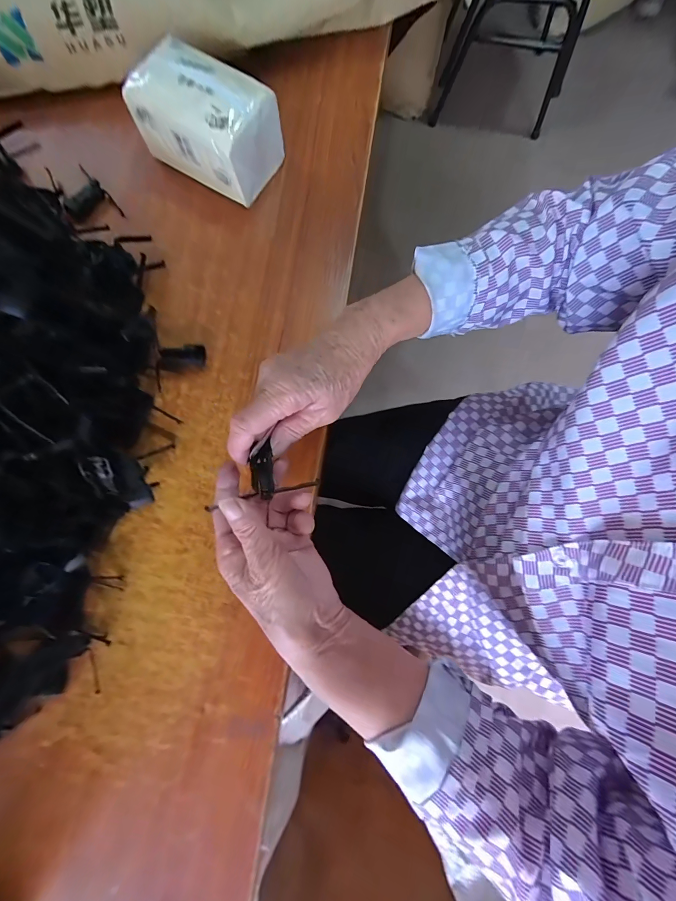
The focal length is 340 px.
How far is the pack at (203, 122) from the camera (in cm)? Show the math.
Endpoints: (126, 78), (283, 163)
Real span ≈ 19.3 cm
Span in pixels = √((283 - 126)² + (163 - 78)²) = 179 px
Depth = focal length × real span / span in pixels = 340 × 19.3 / 179 = 36.7 cm
